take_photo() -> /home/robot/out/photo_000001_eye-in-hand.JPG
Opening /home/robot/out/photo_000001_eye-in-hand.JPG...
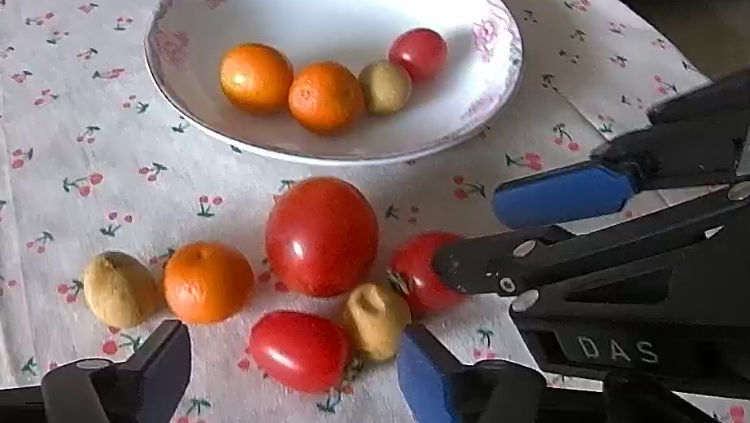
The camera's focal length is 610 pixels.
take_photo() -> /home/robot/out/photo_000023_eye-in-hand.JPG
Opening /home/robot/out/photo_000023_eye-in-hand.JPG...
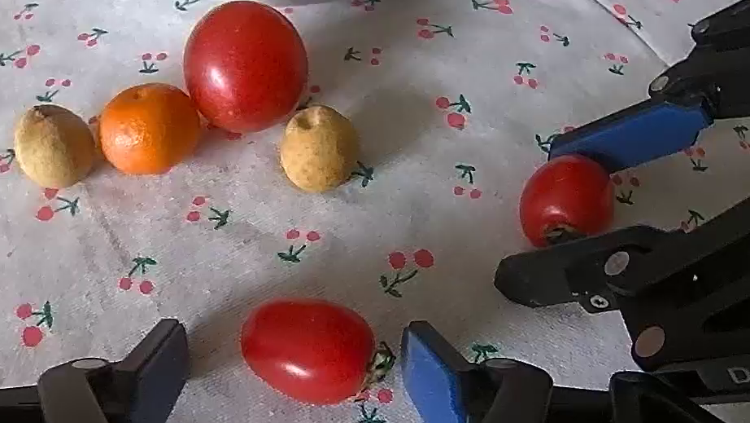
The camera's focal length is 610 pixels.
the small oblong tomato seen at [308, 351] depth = 14 cm
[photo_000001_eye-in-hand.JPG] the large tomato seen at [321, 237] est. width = 4 cm
